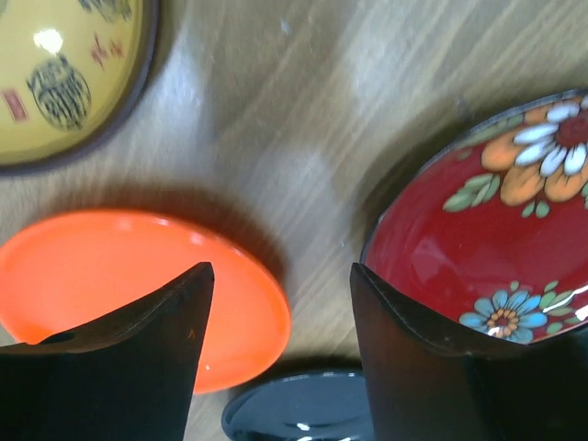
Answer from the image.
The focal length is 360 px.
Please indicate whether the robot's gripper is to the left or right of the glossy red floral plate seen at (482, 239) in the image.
left
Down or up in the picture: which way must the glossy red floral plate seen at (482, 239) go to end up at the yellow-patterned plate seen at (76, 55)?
up
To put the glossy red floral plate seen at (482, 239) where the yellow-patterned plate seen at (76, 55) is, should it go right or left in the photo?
left
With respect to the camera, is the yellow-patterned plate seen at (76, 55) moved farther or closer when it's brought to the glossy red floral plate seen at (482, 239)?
farther
